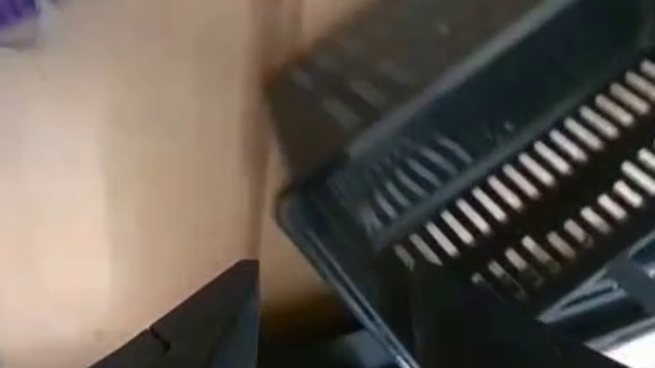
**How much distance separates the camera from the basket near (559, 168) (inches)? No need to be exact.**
About 7 in.

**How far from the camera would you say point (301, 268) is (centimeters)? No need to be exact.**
19 cm from the camera.

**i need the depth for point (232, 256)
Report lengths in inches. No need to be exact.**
Estimated at 7 in.

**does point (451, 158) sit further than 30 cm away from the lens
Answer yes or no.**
No.

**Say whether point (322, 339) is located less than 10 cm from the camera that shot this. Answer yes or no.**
No.

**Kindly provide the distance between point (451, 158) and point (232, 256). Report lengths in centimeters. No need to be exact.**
About 8 cm.

